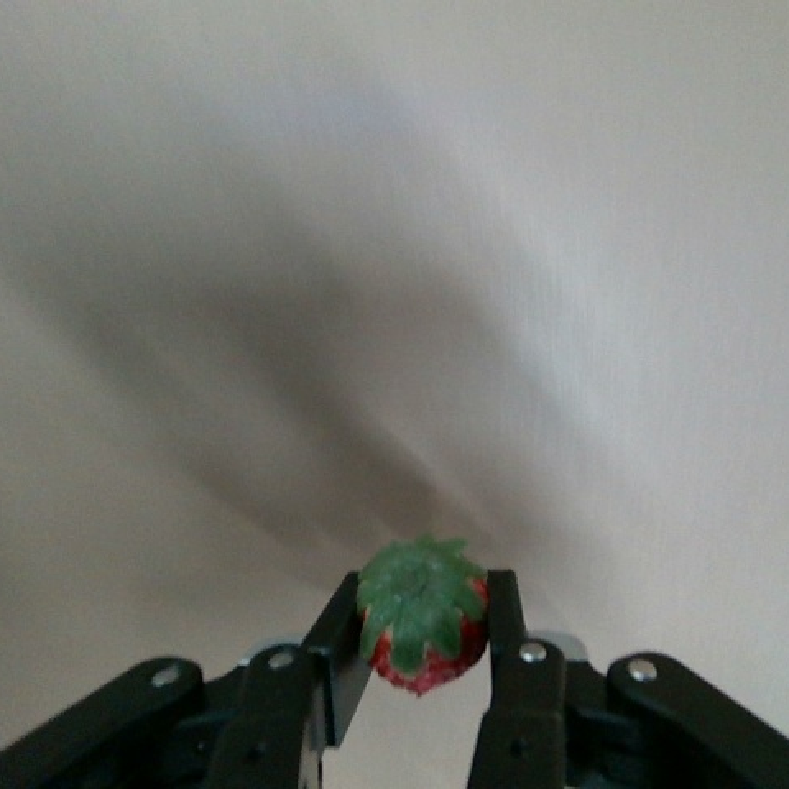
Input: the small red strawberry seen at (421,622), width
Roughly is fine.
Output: Somewhere near 1 inch.
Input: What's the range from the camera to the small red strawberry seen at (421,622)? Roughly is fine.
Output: Depth: 5 inches.
